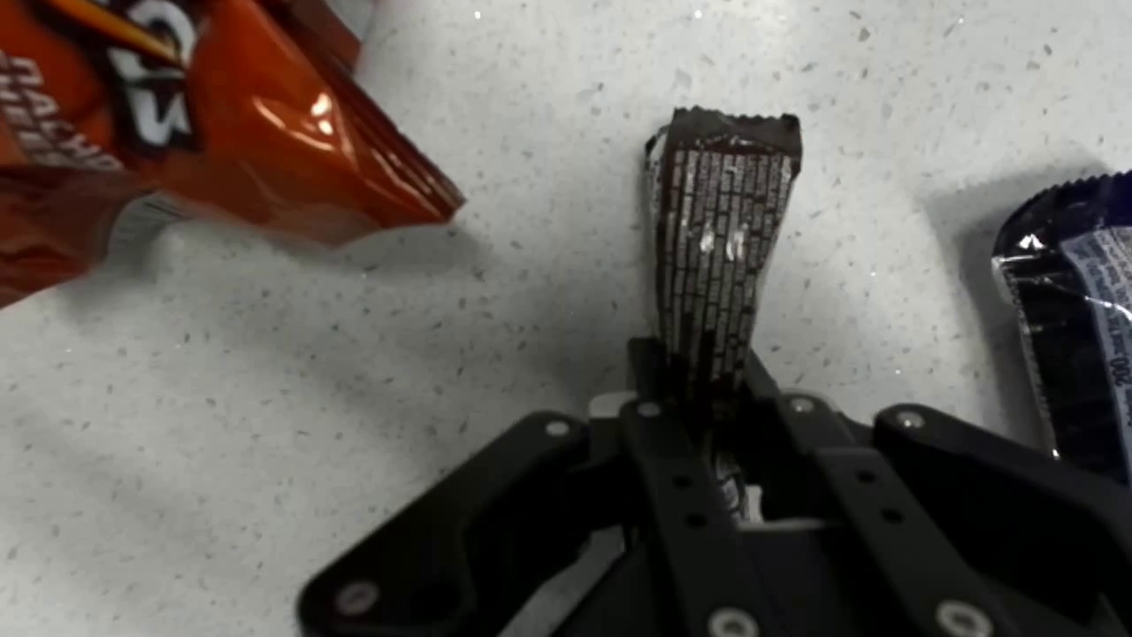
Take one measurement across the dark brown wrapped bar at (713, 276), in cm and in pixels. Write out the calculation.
Actual size ≈ 6.1 cm
Opposite edges: (704, 395), (726, 115)
Apparent size = √((726 − 704)² + (395 − 115)²) = 281 px
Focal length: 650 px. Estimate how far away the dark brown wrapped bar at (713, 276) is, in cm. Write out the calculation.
Distance from the camera = focal length × actual size / apparent size = 650 × 6.1 / 281 = 14.1 cm
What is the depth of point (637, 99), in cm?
16.6
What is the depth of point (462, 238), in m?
0.18
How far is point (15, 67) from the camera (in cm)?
10.4
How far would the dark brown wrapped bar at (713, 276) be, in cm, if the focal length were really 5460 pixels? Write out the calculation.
Distance from the camera = focal length × actual size / apparent size = 5460 × 6.1 / 281 = 118.5 cm
